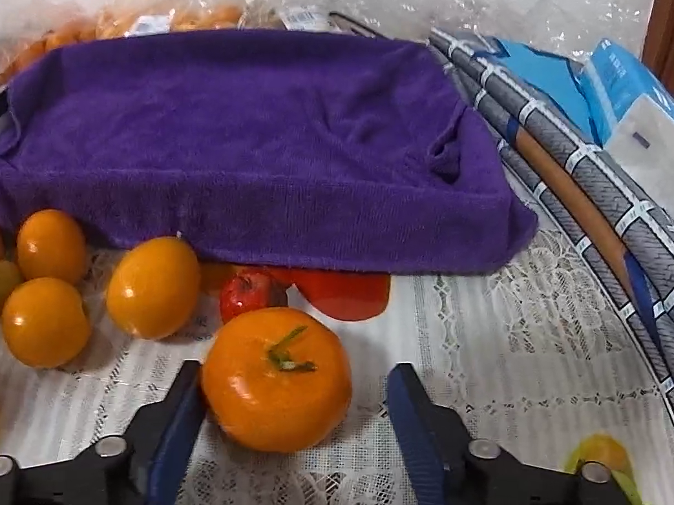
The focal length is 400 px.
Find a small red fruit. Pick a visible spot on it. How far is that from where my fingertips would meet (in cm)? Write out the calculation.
Where the fingertips would meet: at (300, 379), depth ≈ 12.9 cm
Small red fruit: at (249, 291), depth ≈ 13.1 cm
Forward = object depth - fingertip depth = 13.1 - 12.9 = 0.2 cm
Right of the fingertips ≈ -1.7 cm
Down from the fingertips ≈ -2.9 cm
Total distance = √(forward² + right² + down²) = √(0.2² + (-1.7)² + (-2.9)²) = 3.4 cm
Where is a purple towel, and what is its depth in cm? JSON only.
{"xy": [281, 148], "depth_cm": 21.1}
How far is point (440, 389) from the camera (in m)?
0.128
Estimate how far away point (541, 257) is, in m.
0.171
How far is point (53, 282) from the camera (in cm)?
12.1
